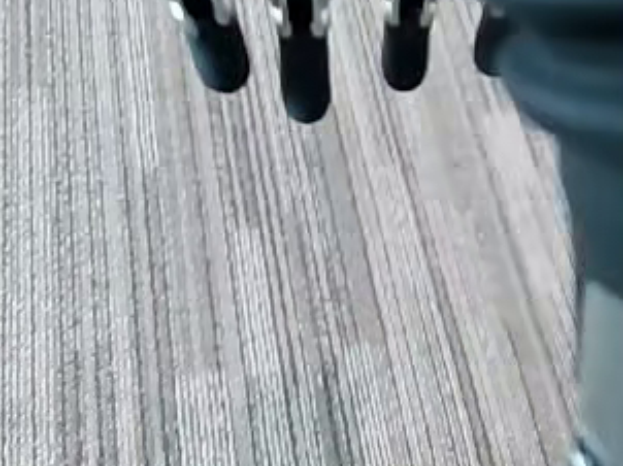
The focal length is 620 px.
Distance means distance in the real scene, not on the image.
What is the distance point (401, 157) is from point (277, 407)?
210 millimetres

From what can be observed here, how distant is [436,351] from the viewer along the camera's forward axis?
0.419 metres

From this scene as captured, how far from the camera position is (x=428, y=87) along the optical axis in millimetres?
519

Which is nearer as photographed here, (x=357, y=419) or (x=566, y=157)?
(x=566, y=157)

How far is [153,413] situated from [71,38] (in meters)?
0.281

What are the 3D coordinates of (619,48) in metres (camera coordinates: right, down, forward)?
(0.026, -0.016, 0.051)

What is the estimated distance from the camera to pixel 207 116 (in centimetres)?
47.0

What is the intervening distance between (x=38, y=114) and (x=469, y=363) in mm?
341

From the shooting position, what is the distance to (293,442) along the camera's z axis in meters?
0.383

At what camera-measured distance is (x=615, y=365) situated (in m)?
0.068

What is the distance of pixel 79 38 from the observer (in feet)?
1.576

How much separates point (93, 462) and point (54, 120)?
8.97 inches

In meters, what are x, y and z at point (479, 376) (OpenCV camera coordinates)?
(0.115, 0.097, 0.417)

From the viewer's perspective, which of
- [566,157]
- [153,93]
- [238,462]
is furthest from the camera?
[153,93]

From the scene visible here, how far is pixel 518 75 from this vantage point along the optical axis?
0.192ft

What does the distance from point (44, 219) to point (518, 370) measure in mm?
329

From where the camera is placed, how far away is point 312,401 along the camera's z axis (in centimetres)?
39.4

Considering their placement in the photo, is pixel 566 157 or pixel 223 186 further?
pixel 223 186

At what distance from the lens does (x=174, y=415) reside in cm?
38.1

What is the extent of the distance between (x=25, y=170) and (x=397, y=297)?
260 millimetres

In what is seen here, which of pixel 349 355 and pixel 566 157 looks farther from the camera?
pixel 349 355

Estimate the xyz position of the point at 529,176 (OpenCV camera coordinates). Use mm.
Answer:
(180, -47, 497)

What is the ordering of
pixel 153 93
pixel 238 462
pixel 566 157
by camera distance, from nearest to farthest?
pixel 566 157 < pixel 238 462 < pixel 153 93
